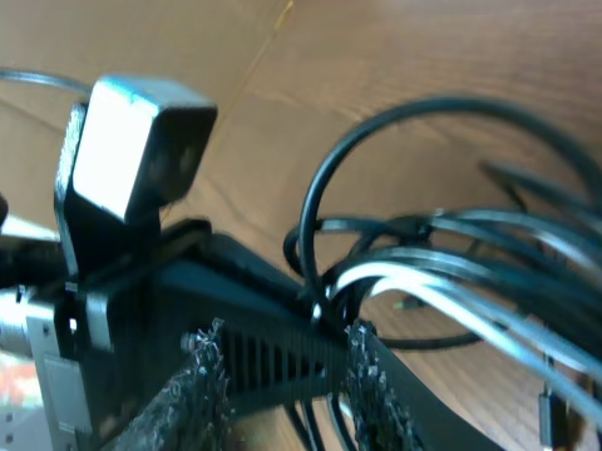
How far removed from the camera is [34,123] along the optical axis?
0.723 meters

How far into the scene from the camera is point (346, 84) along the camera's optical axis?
1.830 ft

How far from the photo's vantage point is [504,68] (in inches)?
14.65

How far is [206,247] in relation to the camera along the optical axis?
165 millimetres

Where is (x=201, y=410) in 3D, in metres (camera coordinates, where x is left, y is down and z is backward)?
(0.020, 0.037, -0.081)

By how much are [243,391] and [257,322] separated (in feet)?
0.097

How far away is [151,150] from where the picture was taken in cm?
11.8

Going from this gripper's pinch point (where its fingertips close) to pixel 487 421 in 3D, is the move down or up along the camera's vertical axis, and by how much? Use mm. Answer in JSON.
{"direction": "down", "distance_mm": 91}

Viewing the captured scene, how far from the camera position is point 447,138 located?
15.29 inches

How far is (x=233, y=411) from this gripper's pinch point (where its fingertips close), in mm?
64

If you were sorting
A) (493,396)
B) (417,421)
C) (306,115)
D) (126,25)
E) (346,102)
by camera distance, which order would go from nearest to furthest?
(417,421)
(493,396)
(346,102)
(306,115)
(126,25)

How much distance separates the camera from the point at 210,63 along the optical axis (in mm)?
822

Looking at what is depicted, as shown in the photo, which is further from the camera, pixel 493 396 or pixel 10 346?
pixel 493 396

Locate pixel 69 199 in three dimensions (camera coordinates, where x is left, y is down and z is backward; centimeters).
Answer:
(7.6, -0.9, -12.9)

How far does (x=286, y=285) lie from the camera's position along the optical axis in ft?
0.513

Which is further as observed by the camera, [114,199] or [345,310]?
[345,310]

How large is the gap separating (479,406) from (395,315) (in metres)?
0.095

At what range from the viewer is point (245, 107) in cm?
81.1

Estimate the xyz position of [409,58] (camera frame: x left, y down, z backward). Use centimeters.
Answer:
(-12.5, -19.5, -48.1)

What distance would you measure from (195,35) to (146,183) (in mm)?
774

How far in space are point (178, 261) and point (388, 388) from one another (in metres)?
0.102

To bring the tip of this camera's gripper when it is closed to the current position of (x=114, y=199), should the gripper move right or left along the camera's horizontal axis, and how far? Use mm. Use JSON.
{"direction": "left", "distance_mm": 51}

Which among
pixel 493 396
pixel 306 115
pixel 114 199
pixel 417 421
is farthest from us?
pixel 306 115

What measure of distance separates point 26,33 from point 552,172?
80.4 centimetres

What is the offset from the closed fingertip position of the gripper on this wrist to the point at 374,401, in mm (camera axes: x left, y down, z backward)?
(-20, -4, 22)

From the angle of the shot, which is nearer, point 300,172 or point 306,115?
point 300,172

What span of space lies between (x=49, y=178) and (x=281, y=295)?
2.614ft
